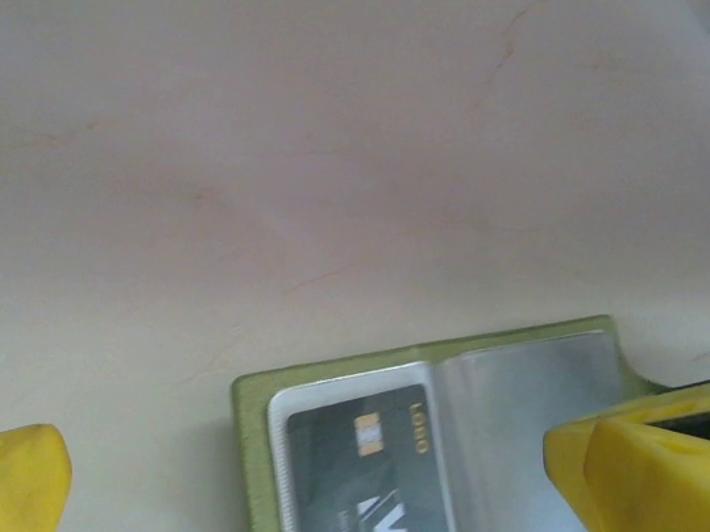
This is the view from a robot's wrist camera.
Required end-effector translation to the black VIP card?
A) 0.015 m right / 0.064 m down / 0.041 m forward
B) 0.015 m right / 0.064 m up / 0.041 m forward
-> A
